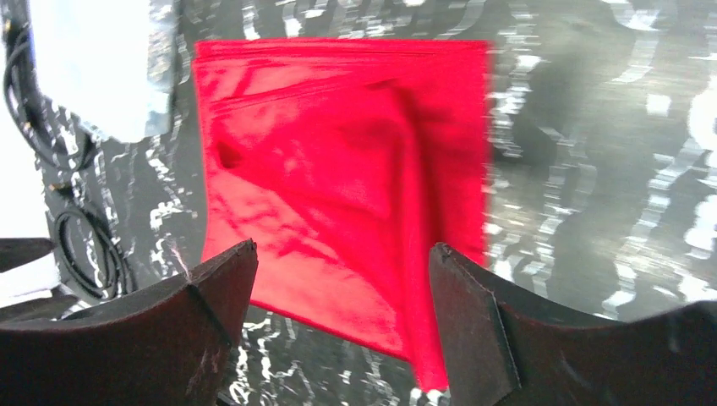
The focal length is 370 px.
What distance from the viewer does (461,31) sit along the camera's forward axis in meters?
0.21

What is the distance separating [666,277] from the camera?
202mm

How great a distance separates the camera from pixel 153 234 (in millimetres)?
418

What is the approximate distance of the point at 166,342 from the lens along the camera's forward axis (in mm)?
79

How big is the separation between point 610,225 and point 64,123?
554 millimetres

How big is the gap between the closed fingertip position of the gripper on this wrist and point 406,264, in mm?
130

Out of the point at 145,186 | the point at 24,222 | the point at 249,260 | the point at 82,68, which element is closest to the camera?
the point at 249,260

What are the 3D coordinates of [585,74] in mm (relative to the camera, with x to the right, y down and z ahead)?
(120, -70, 192)

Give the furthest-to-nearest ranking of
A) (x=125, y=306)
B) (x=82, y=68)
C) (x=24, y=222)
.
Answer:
(x=24, y=222)
(x=82, y=68)
(x=125, y=306)

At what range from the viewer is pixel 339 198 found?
282 mm

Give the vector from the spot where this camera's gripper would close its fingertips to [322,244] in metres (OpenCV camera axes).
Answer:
(-0.023, 0.014, 0.156)

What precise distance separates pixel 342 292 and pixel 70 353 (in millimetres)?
260

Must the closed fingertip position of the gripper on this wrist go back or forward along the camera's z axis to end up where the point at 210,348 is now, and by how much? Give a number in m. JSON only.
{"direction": "back", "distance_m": 0.046}

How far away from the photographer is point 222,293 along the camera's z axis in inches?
4.43

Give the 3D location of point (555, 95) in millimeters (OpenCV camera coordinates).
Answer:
(109, -62, 201)

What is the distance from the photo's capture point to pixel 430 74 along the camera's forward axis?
0.23 meters

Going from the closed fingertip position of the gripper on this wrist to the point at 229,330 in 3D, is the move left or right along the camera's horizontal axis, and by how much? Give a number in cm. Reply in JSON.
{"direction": "left", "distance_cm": 3.4}

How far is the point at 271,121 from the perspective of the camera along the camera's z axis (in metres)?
0.29

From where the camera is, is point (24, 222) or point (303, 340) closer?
point (303, 340)

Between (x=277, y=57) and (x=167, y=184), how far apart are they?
19.4cm

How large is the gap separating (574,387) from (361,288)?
0.24m

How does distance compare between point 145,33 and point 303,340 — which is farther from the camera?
point 303,340

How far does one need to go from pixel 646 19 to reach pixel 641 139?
0.06 metres

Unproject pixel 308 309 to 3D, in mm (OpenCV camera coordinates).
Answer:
(-46, 92, 327)

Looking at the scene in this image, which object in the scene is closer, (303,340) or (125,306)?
(125,306)

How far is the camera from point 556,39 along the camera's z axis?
19.3 centimetres

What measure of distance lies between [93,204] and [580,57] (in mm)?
531
